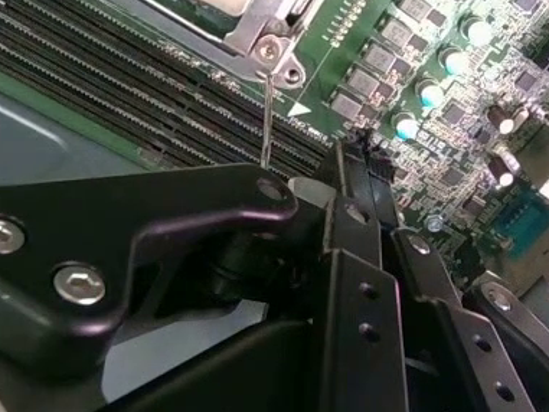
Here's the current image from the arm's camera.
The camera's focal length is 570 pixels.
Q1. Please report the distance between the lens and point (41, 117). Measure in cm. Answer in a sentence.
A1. Point (41, 117) lies at roughly 21.9 cm from the camera.

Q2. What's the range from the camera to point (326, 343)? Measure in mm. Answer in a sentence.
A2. The distance between the lens and point (326, 343) is 78 mm.

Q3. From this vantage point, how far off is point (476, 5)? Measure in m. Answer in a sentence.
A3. Measured from the camera, point (476, 5) is 0.191 m away.

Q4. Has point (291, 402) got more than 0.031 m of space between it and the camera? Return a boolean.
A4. true

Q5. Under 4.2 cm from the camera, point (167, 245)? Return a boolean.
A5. false

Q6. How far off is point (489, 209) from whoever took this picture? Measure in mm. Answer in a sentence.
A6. Measured from the camera, point (489, 209) is 229 mm away.

